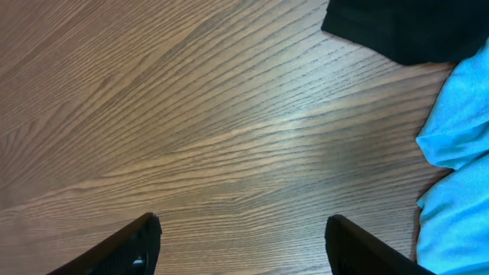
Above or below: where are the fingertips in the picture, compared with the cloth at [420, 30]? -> below
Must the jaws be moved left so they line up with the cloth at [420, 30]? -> nope
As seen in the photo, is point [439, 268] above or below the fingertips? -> below
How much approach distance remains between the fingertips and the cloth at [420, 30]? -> approximately 4.9 inches
